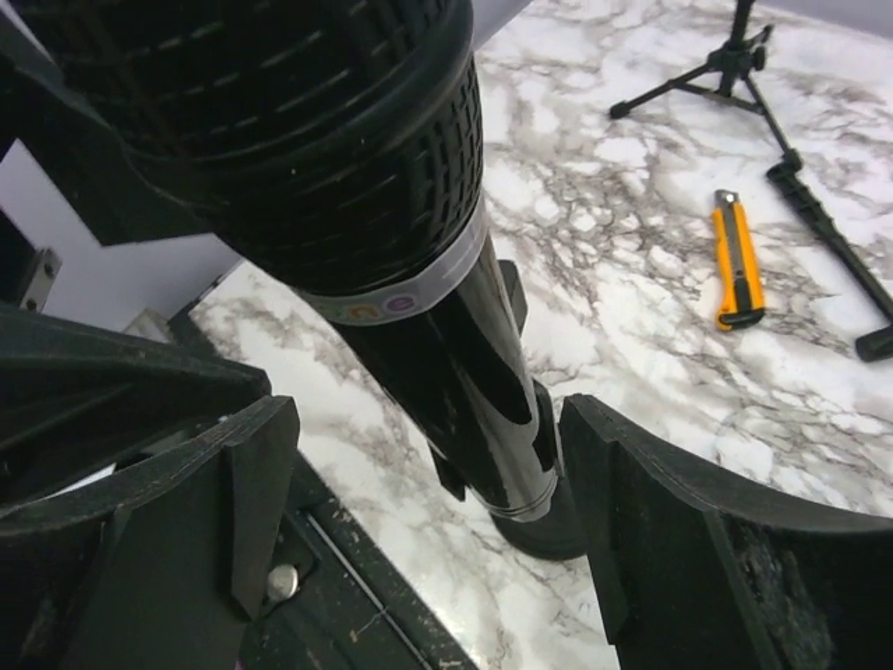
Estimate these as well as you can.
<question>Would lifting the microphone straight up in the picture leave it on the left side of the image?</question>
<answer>yes</answer>
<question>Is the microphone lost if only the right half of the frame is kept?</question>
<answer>yes</answer>
